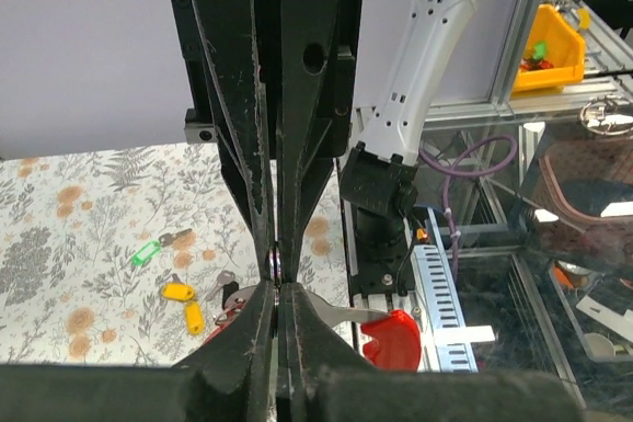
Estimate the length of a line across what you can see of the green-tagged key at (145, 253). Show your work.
True span ≈ 4.9 cm
Edges: (133, 264), (158, 242)
Apparent span = √((158 - 133)² + (264 - 242)²) = 33 px
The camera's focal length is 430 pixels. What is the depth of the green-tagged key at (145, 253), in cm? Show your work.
Depth = focal length · true span / apparent span = 430 · 4.9 / 33 = 63.8 cm
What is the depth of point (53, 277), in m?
0.635
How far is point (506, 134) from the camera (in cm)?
73.0
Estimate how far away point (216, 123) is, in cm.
17.9
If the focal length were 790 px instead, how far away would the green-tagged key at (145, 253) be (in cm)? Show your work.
Depth = focal length · true span / apparent span = 790 · 4.9 / 33 = 117.3 cm
